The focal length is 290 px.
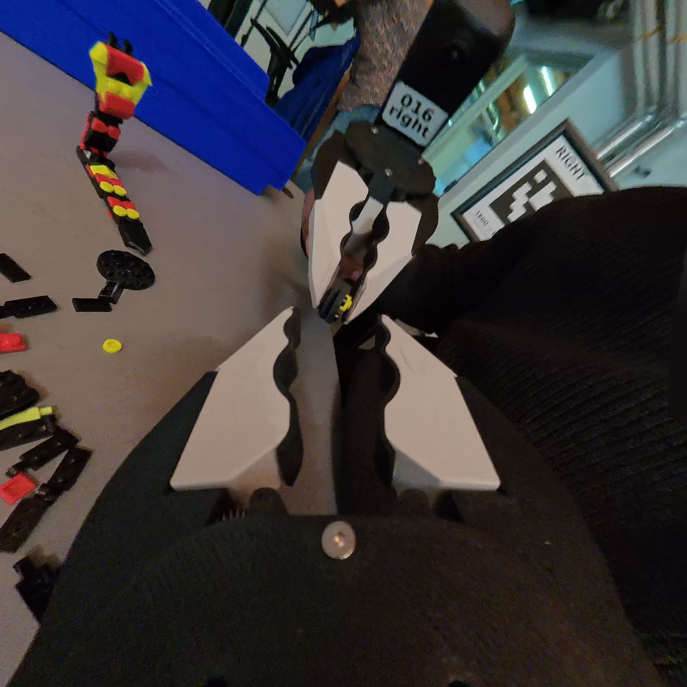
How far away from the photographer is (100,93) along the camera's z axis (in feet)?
0.631

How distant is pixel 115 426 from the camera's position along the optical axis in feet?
0.469

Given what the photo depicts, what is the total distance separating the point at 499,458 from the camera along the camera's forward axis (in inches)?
2.67

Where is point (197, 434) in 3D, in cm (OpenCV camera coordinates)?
(-3.7, 2.3, 7.4)

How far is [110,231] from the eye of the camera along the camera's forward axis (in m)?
0.205

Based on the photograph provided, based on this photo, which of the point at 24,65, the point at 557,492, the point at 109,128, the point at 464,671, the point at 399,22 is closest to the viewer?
the point at 464,671

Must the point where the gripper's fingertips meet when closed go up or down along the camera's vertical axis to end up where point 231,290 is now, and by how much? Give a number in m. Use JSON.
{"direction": "up", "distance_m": 0.034}

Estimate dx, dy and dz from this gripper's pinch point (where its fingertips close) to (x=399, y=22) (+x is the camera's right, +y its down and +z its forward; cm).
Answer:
(27.0, -153.4, 123.9)

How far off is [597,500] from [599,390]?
0.202ft

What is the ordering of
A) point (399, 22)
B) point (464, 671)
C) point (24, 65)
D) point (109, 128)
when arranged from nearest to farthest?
point (464, 671) → point (109, 128) → point (24, 65) → point (399, 22)

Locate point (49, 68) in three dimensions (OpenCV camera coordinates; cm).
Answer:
(-26.2, -24.4, 25.6)

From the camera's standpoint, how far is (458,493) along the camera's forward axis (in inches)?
2.43

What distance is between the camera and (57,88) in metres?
0.248

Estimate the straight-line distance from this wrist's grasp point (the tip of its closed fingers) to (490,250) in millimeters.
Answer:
271

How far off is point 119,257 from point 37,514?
15.4 cm

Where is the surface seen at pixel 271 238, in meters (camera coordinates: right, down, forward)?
(-0.095, -0.139, 0.380)

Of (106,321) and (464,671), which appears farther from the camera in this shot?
(106,321)

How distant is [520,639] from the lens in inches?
1.57

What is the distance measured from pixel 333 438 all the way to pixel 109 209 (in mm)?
246

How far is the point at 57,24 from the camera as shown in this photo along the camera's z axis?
9.52 inches

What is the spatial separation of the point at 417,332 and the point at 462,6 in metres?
0.347

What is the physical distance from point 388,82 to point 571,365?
6.401ft

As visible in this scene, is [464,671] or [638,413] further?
[638,413]

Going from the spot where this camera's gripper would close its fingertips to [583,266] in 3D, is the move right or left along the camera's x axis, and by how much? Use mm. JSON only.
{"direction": "right", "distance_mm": 191}

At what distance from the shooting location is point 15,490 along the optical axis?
0.355 feet

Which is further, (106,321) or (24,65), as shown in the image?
(24,65)

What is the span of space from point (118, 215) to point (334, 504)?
262mm
